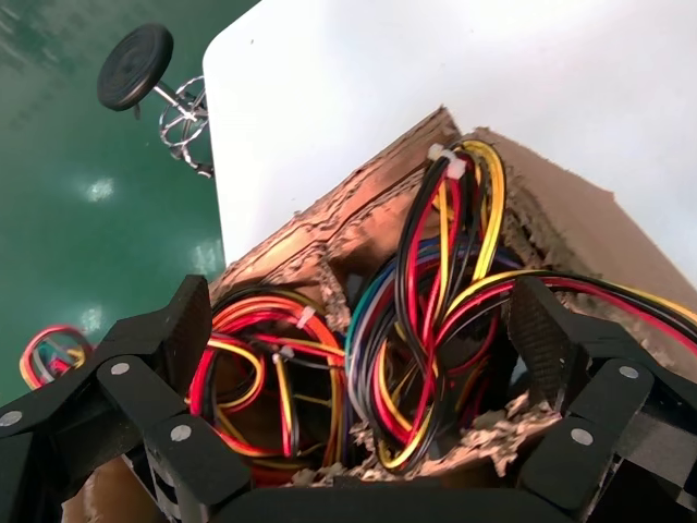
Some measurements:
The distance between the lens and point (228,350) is 8.6 inches.
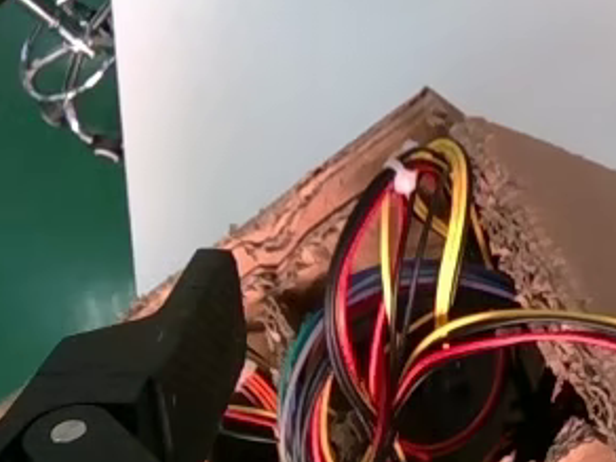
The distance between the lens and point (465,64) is 26.5 inches.
